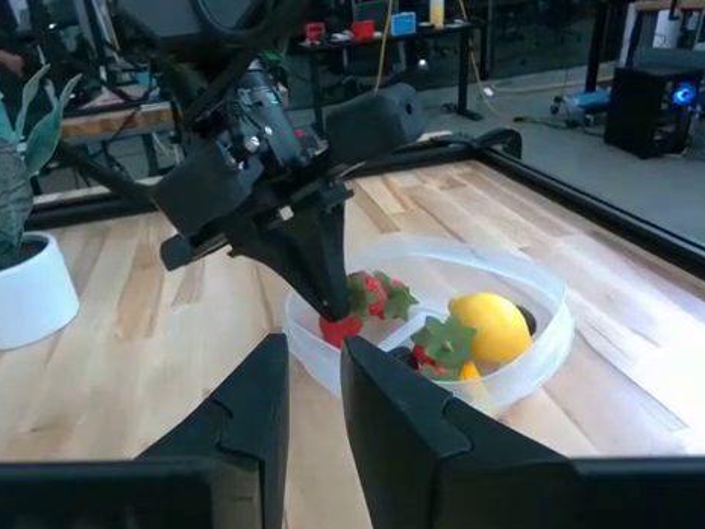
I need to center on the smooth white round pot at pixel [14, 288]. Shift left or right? Left
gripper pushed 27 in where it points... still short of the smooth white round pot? No
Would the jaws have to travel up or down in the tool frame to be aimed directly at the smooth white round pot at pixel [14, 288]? Down
